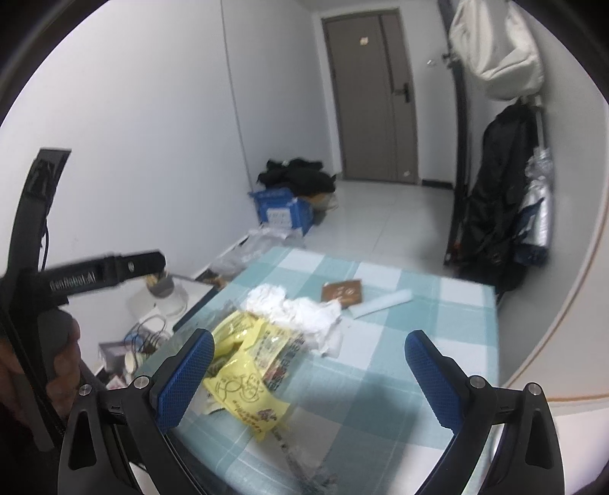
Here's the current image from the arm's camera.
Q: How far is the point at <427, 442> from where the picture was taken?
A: 0.150m.
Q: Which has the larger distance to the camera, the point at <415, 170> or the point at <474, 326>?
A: The point at <415, 170>.
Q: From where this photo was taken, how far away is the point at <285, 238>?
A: 1.186m.
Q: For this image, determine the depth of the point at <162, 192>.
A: 0.819m.
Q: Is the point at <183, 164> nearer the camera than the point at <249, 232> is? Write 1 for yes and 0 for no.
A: 1
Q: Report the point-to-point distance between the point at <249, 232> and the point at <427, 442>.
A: 1.308m.
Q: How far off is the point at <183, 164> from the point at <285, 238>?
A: 0.628m.
